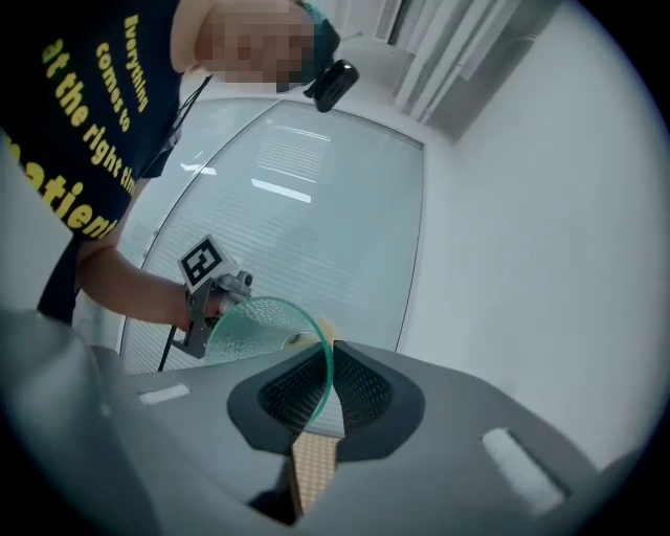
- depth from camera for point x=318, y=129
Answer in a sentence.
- The distance from the camera to point x=318, y=129 is 77cm.
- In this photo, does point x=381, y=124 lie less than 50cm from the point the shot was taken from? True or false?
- False.
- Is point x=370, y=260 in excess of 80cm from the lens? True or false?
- False.
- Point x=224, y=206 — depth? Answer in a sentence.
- The distance from the camera to point x=224, y=206 is 56cm.
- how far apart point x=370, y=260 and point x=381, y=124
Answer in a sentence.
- The direct distance between point x=370, y=260 and point x=381, y=124 works out to 103cm.
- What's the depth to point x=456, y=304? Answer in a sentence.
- From the viewpoint of this photo, point x=456, y=304 is 55cm away.
